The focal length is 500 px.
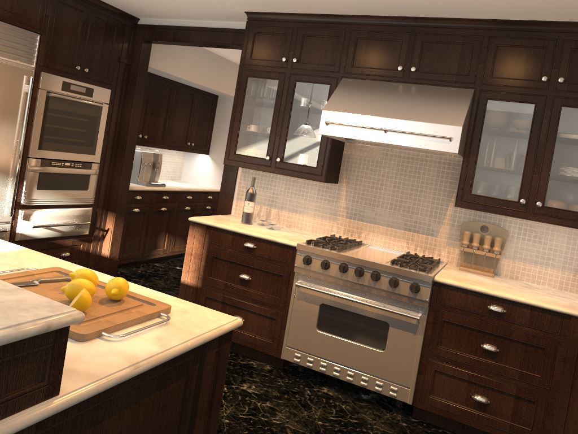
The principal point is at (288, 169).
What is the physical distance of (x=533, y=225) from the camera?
339 centimetres

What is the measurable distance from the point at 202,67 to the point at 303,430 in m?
4.27

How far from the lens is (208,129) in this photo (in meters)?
6.77

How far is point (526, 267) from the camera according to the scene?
3395 millimetres

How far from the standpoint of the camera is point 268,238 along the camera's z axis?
11.6ft

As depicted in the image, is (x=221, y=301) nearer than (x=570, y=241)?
No

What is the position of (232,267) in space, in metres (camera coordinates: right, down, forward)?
(-0.42, 0.72, 3.67)

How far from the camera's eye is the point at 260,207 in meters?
3.98

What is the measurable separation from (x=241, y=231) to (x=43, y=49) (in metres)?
2.22

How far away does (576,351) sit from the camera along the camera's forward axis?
2.73 metres

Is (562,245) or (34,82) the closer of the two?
(562,245)

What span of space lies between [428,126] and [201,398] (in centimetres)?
217

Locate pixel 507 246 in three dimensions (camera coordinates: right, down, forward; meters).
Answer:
(1.51, 0.53, 3.45)

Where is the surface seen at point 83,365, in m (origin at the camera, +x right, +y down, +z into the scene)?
(-0.49, 0.46, 1.18)

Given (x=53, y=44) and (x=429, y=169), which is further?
(x=53, y=44)

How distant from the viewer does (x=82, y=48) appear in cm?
438

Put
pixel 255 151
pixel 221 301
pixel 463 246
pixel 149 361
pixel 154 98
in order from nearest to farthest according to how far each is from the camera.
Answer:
pixel 149 361
pixel 463 246
pixel 221 301
pixel 255 151
pixel 154 98

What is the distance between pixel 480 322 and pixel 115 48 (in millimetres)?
3884

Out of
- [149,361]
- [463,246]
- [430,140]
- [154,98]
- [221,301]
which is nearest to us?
[149,361]

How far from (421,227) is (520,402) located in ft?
4.22

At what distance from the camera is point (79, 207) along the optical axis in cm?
464

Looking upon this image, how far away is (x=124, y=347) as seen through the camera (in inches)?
52.1

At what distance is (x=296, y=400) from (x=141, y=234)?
9.75ft
